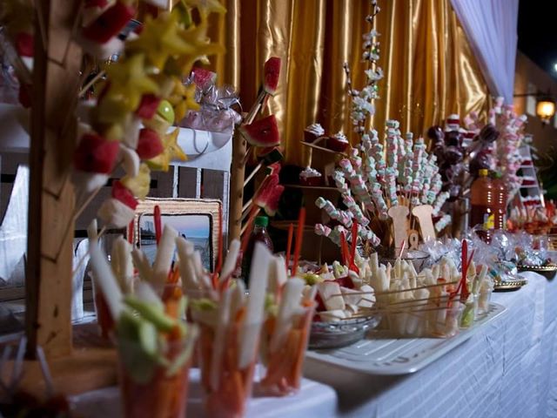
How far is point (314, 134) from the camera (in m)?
1.761
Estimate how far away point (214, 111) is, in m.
1.146
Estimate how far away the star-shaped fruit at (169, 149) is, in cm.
71.8
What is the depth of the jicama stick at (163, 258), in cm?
68.8
